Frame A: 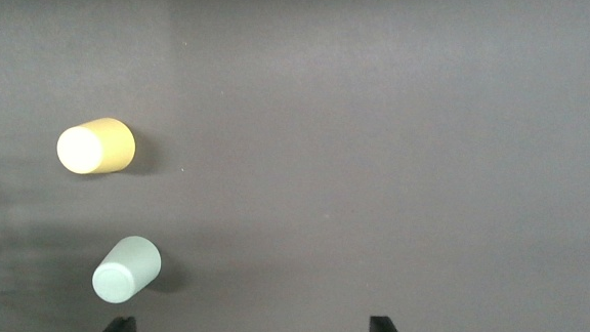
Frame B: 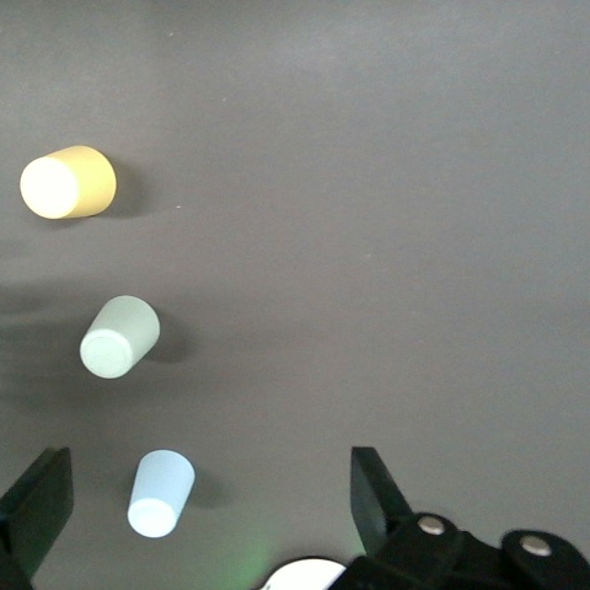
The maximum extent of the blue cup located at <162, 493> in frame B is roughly 107 mm.
